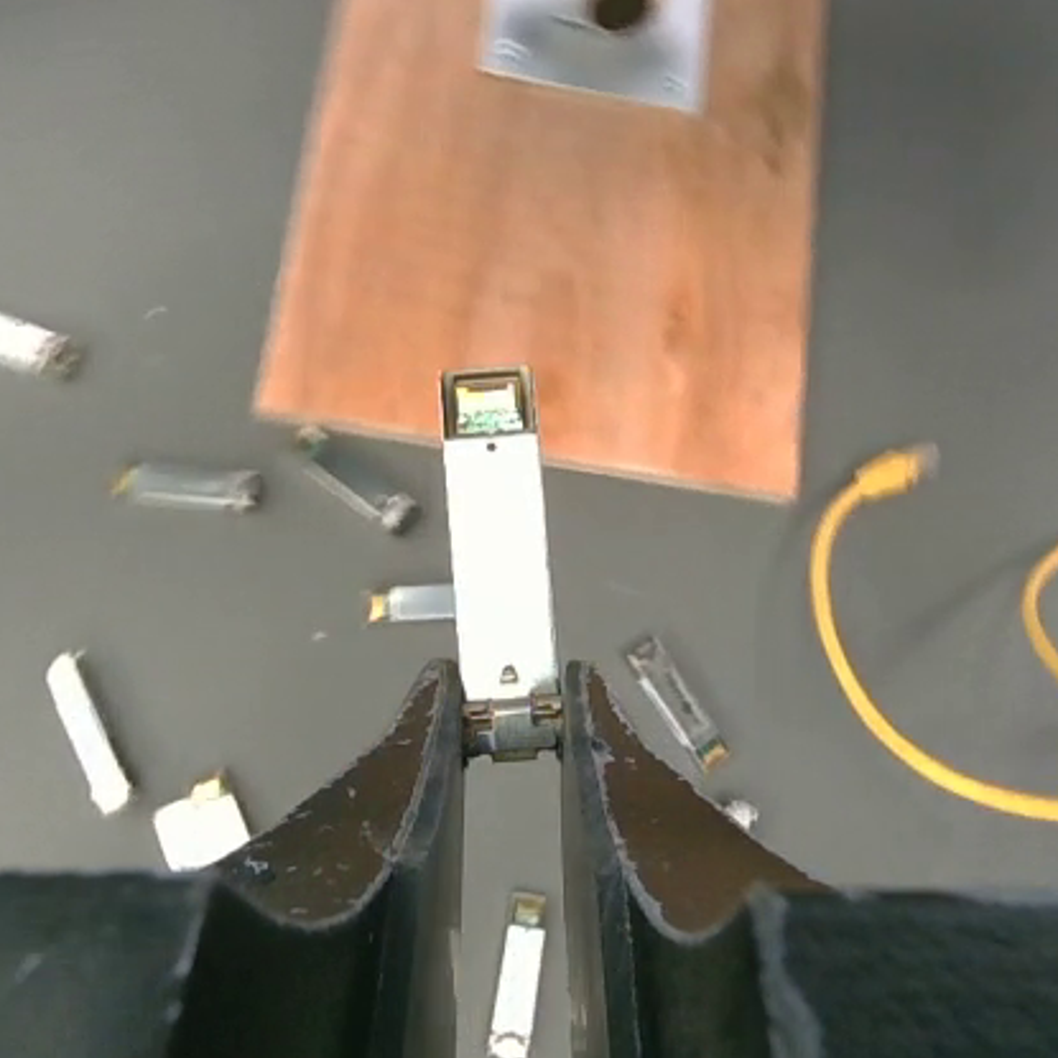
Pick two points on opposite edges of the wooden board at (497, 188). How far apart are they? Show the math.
Physical size: about 22.2 cm
Edges: (303, 174), (812, 211)
Size in the image = sqrt((812 - 303)^2 + (211 - 174)^2) = 510 px
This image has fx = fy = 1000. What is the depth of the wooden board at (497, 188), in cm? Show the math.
Depth = focal length * physical size / size in the image = 1000 * 22.2 / 510 = 43.5 cm
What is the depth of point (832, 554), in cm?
42.3
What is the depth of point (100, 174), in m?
0.408
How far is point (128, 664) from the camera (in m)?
0.368
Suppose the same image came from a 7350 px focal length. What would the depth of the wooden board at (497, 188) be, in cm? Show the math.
Depth = focal length * physical size / size in the image = 7350 * 22.2 / 510 = 319.9 cm
